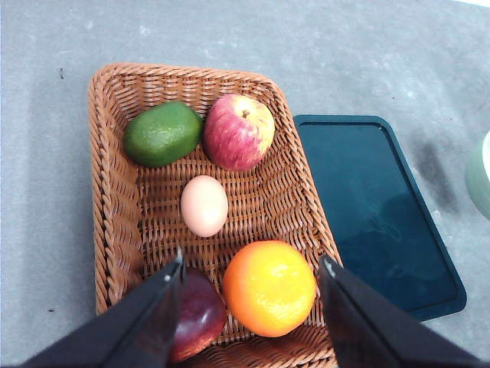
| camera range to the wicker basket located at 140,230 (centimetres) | 32.5 |
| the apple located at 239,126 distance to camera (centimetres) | 32.7 |
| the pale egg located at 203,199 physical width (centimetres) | 4.3 |
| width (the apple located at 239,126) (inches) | 2.6 |
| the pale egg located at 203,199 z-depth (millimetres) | 316 |
